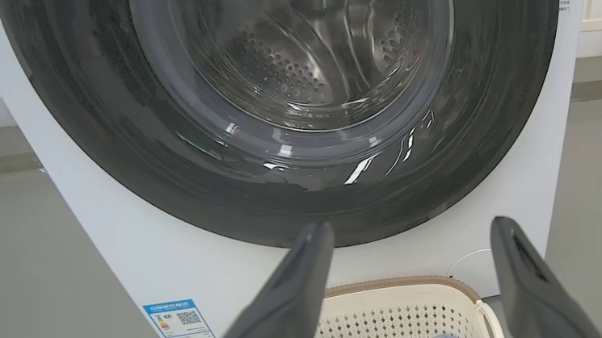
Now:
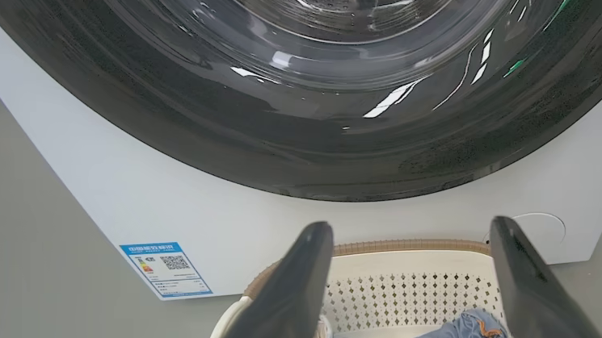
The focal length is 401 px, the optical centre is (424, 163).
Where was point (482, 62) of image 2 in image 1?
[421, 136]
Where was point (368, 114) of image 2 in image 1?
[346, 181]
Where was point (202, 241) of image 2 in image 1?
[212, 295]
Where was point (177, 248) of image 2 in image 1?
[191, 304]
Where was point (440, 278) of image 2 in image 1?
[413, 310]
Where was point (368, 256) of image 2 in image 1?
[350, 296]
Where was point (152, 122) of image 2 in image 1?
[181, 198]
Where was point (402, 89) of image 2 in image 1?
[366, 160]
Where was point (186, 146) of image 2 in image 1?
[206, 214]
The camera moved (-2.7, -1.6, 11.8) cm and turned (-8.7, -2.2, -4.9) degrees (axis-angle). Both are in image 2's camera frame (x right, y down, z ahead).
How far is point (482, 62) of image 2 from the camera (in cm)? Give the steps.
Match in image 1: (421, 136)
Lens distortion: small
Without the rotation = (421, 136) rotated by (8.7, 2.2, 4.9) degrees = (442, 74)
Parallax in x = 442 − 482 = -40 px
Pixels from centre = 442 − 424 = 18 px
Depth = (focal length × move right − pixels from centre × move ahead) ÷ parallax = (401 × (-2.7) − 18 × 11.8) ÷ (-40) = (-1082.7 − 212.4) ÷ (-40) = -1295.1 ÷ (-40) = 32.4 cm
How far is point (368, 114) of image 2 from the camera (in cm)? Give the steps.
Match in image 1: (346, 181)
Lens distortion: small
Without the rotation = (346, 181) rotated by (8.7, 2.2, 4.9) degrees = (363, 114)
Parallax in x = 363 − 368 = -5 px, too small to triangulate
Estimated depth ≈ 32.7 cm
